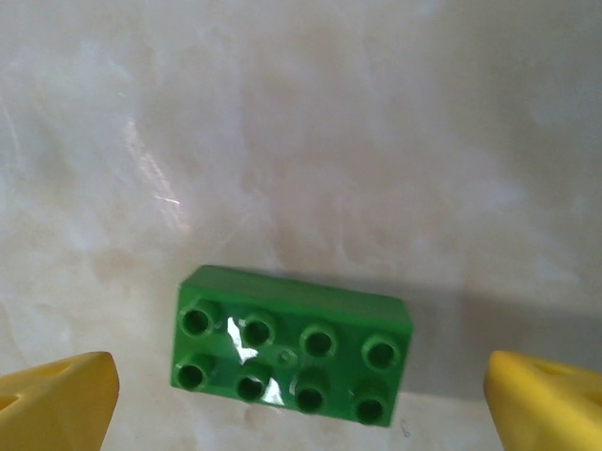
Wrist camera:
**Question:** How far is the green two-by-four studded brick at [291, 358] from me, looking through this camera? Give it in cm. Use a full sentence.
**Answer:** The estimated depth of the green two-by-four studded brick at [291, 358] from the camera is 10.1 cm.

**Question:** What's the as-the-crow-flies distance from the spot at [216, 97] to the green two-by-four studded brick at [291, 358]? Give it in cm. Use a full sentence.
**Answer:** The Euclidean distance from the spot at [216, 97] to the green two-by-four studded brick at [291, 358] measures 7.7 cm.

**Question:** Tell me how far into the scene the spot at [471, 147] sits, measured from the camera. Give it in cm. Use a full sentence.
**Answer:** The distance from the camera to the spot at [471, 147] is 10.6 cm.

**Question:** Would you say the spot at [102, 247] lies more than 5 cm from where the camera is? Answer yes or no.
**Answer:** Yes.

